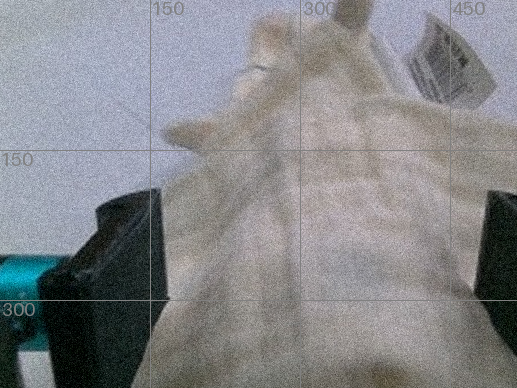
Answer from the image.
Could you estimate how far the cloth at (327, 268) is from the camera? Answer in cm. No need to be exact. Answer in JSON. {"result_cm": 8}
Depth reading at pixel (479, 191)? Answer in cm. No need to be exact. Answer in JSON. {"result_cm": 10}
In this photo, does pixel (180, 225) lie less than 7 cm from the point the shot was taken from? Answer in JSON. {"result": false}
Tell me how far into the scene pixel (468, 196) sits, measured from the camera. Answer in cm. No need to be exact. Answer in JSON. {"result_cm": 10}
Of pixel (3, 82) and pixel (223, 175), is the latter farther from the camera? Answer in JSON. {"result": false}
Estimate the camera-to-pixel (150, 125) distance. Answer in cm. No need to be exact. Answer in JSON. {"result_cm": 22}
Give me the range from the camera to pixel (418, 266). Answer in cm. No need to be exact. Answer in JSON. {"result_cm": 8}
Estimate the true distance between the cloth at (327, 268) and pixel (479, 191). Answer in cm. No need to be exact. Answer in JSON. {"result_cm": 4}
